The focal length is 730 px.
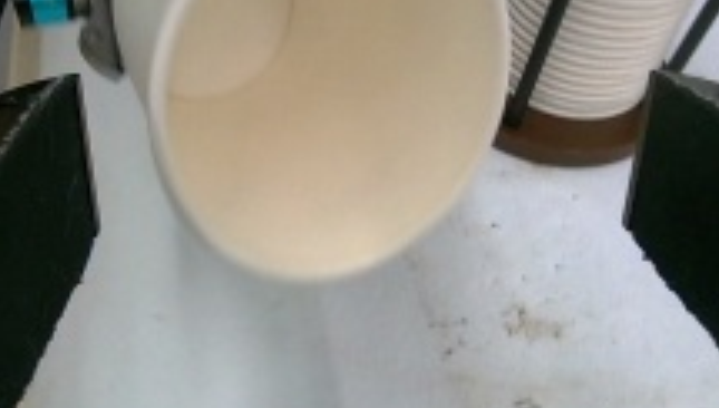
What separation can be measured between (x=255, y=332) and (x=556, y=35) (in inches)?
6.37

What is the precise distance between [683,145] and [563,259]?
19.7 centimetres

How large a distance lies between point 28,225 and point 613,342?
23.2cm

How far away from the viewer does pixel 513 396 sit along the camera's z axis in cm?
25.4

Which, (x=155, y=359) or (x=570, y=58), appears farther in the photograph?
(x=570, y=58)

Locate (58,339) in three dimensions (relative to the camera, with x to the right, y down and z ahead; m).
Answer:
(-0.106, 0.047, 0.251)

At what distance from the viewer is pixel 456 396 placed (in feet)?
0.827

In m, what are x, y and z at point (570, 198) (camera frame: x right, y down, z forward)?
(0.086, -0.003, 0.307)

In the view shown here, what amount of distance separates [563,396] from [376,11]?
0.154 metres

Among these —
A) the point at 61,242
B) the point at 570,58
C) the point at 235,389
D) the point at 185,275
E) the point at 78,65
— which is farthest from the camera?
the point at 78,65

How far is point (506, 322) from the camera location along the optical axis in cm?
27.0

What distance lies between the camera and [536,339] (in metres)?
0.267

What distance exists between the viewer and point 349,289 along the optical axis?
0.893ft

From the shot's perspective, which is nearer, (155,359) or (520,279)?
(155,359)

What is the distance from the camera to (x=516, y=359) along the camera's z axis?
262mm

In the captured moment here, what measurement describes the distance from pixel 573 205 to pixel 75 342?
0.200 meters

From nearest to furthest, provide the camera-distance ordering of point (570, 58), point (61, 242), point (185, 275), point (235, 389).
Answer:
1. point (61, 242)
2. point (235, 389)
3. point (185, 275)
4. point (570, 58)

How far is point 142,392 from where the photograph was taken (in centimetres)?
24.2

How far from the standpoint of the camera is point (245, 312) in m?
0.263

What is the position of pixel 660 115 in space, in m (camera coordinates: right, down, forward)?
(0.041, -0.012, 0.103)

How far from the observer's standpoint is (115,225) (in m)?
0.281

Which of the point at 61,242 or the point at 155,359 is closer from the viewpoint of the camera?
the point at 61,242

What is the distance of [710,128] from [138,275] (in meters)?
0.219
